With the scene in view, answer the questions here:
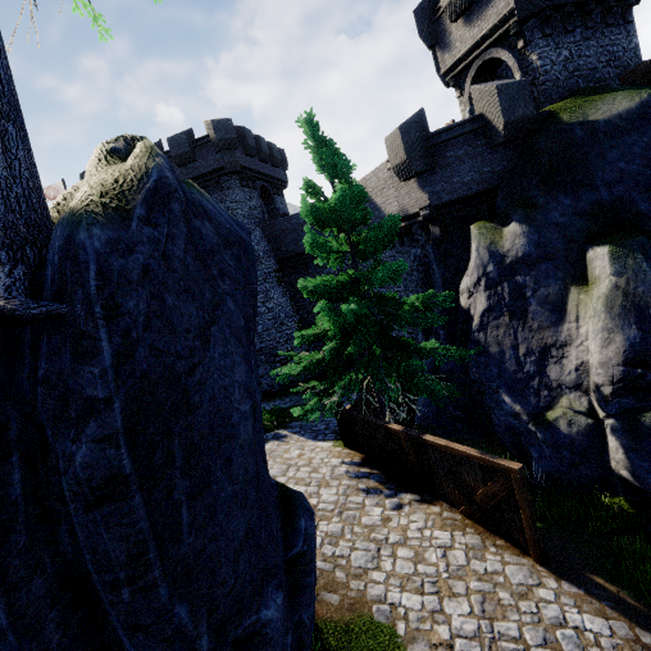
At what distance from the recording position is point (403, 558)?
8.26 m

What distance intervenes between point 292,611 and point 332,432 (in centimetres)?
1052

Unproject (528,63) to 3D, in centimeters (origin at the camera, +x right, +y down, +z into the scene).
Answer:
(754, -977, 1451)

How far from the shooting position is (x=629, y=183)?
11.7 metres

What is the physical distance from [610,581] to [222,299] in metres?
8.91

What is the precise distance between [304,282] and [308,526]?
866cm

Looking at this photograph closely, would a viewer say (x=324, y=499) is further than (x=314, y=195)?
No

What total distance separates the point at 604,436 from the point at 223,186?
23583 millimetres

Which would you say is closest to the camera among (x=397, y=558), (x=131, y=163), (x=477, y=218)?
(x=131, y=163)

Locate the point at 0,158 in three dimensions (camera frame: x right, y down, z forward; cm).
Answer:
(-175, -91, 216)

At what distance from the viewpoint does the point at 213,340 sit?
7.88ft

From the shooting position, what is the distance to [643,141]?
38.6 feet

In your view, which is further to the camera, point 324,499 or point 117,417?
point 324,499

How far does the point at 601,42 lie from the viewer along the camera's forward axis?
577 inches

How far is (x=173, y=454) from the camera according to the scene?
2.00 m

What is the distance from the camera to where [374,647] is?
6716 mm

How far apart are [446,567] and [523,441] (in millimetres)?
5784

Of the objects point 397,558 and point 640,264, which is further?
point 640,264

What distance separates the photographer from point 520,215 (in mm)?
12704

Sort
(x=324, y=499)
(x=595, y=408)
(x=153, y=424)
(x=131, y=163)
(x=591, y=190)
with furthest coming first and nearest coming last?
(x=591, y=190), (x=595, y=408), (x=324, y=499), (x=131, y=163), (x=153, y=424)

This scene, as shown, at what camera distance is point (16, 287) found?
79.5 inches

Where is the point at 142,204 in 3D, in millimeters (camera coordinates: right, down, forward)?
(-978, -654, 2160)

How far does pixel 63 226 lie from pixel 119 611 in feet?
5.89
